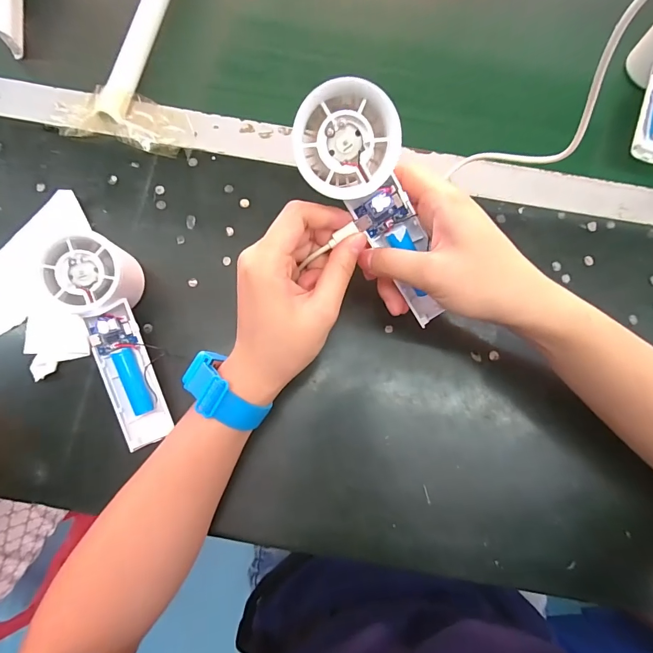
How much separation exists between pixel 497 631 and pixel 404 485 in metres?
0.10

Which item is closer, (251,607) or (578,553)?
(578,553)

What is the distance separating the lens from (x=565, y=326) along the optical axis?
21.2 centimetres

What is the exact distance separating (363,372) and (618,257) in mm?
241

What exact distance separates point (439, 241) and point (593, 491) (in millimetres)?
237

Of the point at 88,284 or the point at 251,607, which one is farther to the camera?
the point at 251,607

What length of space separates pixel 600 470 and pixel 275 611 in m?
0.35

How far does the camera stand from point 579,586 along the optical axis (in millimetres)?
275

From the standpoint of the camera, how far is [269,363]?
22.8 cm

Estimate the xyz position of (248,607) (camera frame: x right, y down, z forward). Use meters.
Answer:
(-0.084, 0.304, 0.413)

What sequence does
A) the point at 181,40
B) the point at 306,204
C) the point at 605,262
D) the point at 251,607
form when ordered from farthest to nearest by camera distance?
the point at 251,607 → the point at 181,40 → the point at 605,262 → the point at 306,204

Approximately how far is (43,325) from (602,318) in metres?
0.39

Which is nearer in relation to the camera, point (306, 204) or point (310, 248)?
point (306, 204)

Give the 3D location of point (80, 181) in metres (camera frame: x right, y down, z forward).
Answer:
(-0.210, -0.124, 0.326)

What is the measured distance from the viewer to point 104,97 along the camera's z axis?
328mm

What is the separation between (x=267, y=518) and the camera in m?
0.28

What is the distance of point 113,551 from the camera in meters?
0.23

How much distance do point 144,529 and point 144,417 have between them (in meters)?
0.09

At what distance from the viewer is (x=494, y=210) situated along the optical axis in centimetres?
33.6

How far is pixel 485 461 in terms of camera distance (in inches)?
11.59

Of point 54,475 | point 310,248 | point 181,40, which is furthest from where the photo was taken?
point 181,40

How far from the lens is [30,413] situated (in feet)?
0.96

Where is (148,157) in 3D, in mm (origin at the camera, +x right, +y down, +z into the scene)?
(-157, -149, 336)
